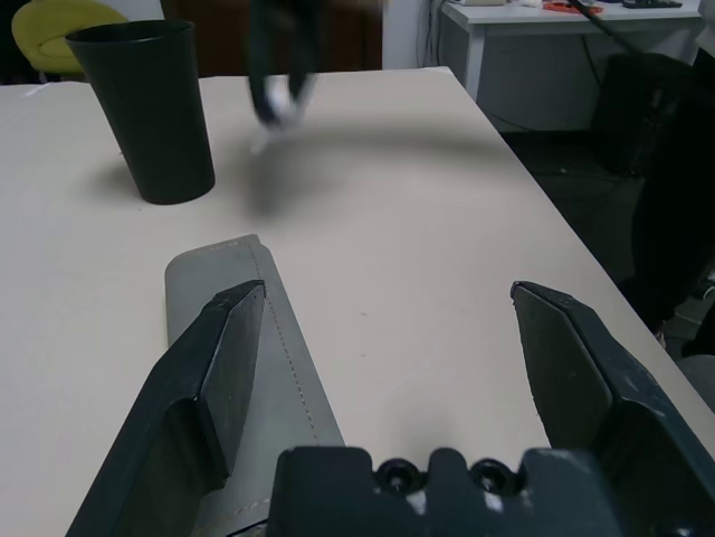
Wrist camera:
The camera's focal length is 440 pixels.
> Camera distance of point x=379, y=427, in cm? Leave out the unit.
17.9
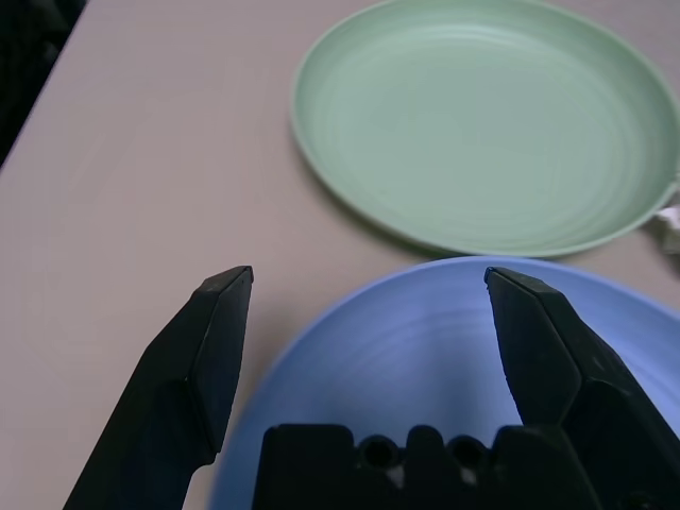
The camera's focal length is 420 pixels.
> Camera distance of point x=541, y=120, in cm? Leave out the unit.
22.9
